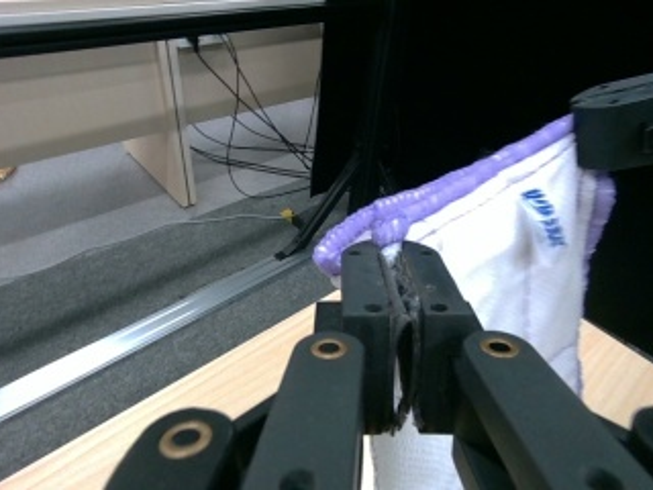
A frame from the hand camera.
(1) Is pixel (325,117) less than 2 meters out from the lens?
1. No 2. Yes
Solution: 2
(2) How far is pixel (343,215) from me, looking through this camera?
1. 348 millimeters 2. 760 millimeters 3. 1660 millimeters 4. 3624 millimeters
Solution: 3
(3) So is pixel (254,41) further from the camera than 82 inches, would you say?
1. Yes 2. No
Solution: 2
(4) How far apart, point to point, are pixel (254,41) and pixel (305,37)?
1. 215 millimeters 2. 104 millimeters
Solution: 1
